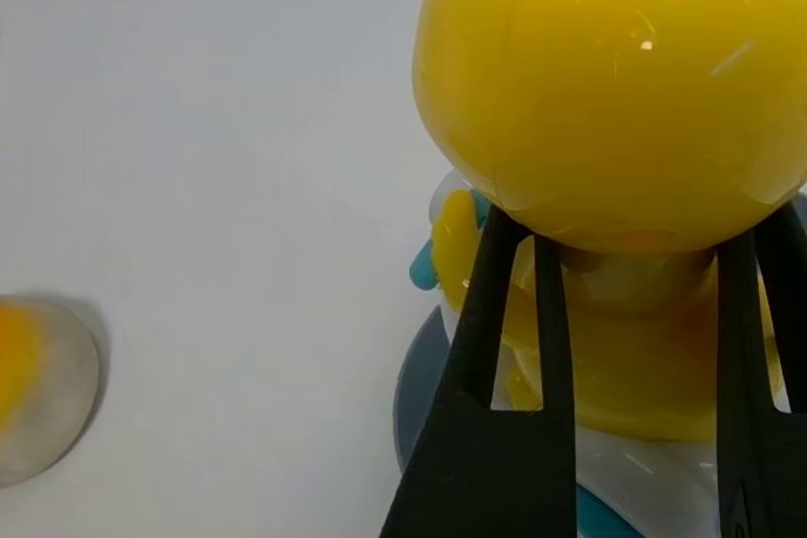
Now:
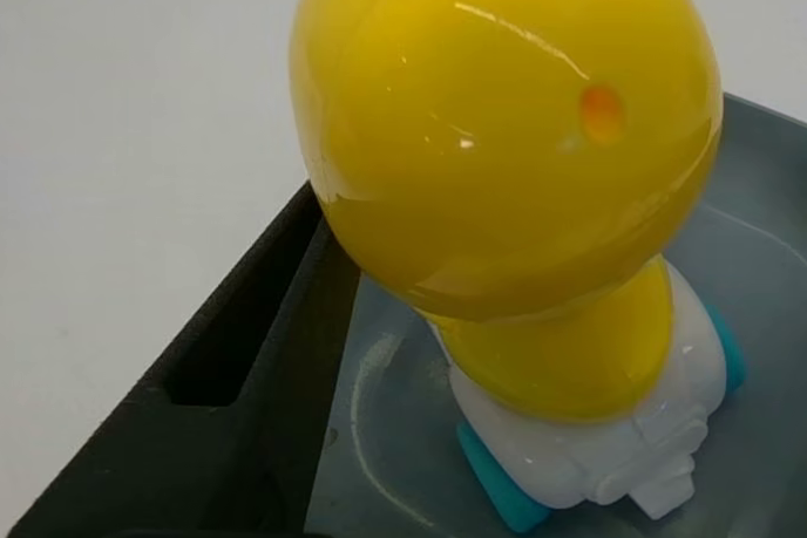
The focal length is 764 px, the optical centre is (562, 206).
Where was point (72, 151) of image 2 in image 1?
[255, 207]
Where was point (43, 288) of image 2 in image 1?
[235, 314]
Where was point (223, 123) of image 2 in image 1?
[374, 190]
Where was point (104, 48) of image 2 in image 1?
[279, 125]
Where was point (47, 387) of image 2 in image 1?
[239, 390]
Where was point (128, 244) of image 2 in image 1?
[300, 282]
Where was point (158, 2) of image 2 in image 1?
[322, 90]
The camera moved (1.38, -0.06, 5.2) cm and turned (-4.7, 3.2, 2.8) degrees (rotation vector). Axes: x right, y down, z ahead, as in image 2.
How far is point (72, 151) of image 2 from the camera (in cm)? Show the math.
Match in image 1: (255, 207)
Lens distortion: small
Corrected for the turn = (255, 207) rotated by (4.7, -3.2, -2.8) degrees = (202, 160)
Disparity in x = 202 − 72 = 130 px
Pixels from centre = 202 − 562 = -360 px
Depth = (focal length × move right − pixels from centre × move ahead) / disparity = (764 × 1.38 − (-360) × 5.2) / 130 = (1054.32 − (-1872)) / 130 = 2926.32 / 130 = 22.5 cm
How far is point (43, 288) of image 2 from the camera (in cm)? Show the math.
Match in image 1: (235, 314)
Lens distortion: small
Corrected for the turn = (235, 314) rotated by (4.7, -3.2, -2.8) degrees = (191, 270)
Disparity in x = 191 − 43 = 148 px
Pixels from centre = 191 − 562 = -371 px
Depth = (focal length × move right − pixels from centre × move ahead) / disparity = (764 × 1.38 − (-371) × 5.2) / 148 = (1054.32 − (-1929.2)) / 148 = 2983.52 / 148 = 20.2 cm
